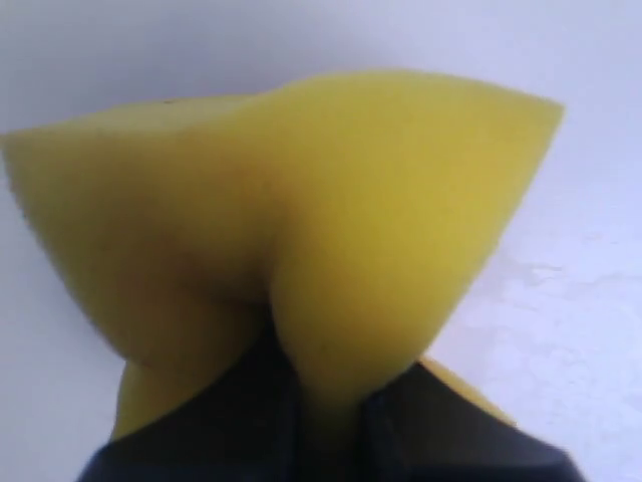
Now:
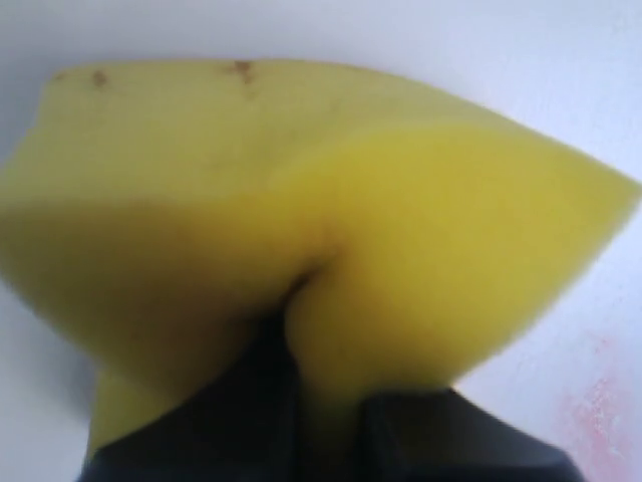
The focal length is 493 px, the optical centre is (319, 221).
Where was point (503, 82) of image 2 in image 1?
out of view
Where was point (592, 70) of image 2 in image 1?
out of view
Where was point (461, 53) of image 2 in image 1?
out of view
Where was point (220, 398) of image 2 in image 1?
on the gripper
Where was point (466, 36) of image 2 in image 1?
out of view
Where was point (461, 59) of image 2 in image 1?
out of view
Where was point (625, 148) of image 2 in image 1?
out of view
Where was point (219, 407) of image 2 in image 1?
on the gripper
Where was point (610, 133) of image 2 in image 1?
out of view
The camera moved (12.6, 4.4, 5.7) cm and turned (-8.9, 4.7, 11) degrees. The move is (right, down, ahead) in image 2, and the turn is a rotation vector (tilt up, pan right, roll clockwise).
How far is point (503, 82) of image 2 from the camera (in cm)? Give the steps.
In image 1: out of view, so can't triangulate
Depth ~ 12.1 cm
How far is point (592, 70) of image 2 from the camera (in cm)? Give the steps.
In image 1: out of view, so can't triangulate
Depth ~ 12.0 cm
